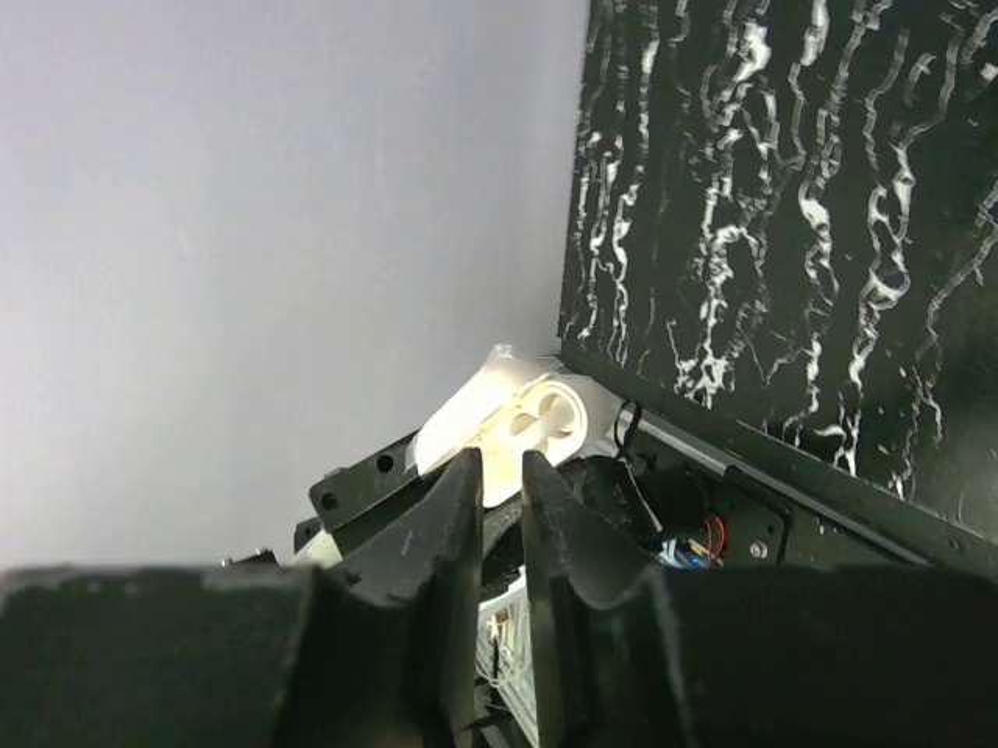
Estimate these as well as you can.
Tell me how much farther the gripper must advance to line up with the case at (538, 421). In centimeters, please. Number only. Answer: 2.9
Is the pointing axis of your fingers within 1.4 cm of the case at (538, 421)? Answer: No.
